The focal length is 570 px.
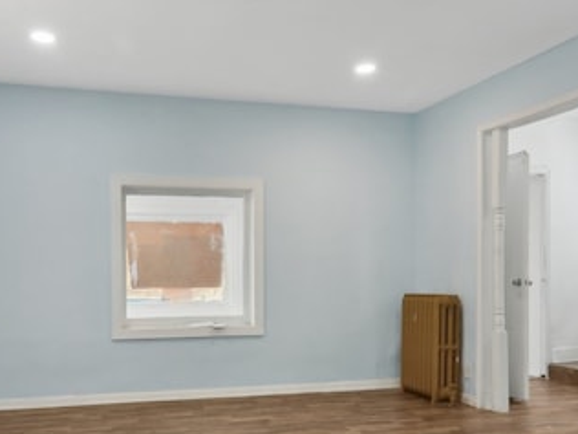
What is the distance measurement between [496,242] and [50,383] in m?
3.71

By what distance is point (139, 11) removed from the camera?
3306mm

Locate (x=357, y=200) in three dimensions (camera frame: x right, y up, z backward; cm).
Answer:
(61, 13, -536)

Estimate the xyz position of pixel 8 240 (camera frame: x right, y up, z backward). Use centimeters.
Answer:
(-223, -19, -437)

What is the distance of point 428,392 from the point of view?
4.75 m

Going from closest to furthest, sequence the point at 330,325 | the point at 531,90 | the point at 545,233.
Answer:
the point at 531,90, the point at 330,325, the point at 545,233

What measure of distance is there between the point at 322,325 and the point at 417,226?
1291mm

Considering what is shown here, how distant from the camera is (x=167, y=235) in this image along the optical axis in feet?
16.9

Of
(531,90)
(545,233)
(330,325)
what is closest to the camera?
(531,90)

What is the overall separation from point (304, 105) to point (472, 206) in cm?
169

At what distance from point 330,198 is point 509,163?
1.59 metres

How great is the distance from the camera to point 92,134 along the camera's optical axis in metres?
4.65

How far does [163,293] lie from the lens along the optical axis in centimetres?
509

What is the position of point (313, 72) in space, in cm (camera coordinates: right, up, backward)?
(17, 106, -441)

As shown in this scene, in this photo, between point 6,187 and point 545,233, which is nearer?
point 6,187

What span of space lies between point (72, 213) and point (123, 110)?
95cm

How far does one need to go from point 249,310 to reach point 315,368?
0.80m

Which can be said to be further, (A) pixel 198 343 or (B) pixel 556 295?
(B) pixel 556 295

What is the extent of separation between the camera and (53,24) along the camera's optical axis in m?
3.43

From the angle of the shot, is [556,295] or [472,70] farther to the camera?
[556,295]

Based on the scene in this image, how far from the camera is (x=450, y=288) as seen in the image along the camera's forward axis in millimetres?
4971

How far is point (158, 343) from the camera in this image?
184 inches

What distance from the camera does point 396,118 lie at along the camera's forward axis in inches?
219
